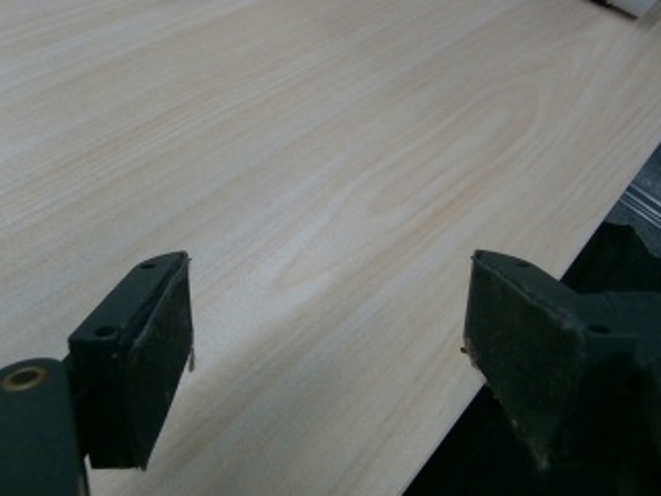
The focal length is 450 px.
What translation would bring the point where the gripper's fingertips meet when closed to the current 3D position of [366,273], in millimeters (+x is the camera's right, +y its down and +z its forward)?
(12, 1, 42)

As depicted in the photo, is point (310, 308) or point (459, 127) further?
point (459, 127)

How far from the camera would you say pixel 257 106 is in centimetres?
18.9

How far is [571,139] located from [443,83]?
0.222 feet

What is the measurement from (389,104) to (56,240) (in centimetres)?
15.0

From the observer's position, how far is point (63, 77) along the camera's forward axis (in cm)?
17.2

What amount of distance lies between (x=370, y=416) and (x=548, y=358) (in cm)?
6.8

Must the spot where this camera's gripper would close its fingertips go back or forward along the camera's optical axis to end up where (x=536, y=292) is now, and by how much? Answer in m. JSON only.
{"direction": "back", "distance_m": 0.036}

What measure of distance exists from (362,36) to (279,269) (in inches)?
5.90

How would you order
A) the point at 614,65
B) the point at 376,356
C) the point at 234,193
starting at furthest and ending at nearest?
the point at 614,65 > the point at 234,193 > the point at 376,356

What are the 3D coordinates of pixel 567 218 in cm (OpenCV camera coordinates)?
(9.9, -1.3, 19.6)

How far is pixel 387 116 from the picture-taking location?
0.670 feet

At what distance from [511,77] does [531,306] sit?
20.6cm

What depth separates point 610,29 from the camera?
30.5cm

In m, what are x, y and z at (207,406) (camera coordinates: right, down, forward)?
(-0.034, 0.043, 0.120)

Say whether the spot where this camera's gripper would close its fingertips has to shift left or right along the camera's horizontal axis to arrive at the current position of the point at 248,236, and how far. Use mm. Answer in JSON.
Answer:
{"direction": "left", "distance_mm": 29}

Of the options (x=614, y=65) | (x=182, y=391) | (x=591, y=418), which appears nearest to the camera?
(x=591, y=418)

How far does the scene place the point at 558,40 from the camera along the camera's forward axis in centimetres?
28.0

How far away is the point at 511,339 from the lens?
84 millimetres

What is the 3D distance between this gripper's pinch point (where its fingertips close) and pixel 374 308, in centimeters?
4.0

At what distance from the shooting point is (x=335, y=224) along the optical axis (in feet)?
0.54

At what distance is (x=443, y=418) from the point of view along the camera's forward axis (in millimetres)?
136

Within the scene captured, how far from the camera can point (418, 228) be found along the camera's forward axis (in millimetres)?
173

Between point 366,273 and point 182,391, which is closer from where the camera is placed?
point 182,391

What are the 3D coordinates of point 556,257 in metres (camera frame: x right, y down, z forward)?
(0.088, 0.004, 0.182)

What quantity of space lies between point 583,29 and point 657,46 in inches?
2.09

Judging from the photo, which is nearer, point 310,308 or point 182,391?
point 182,391
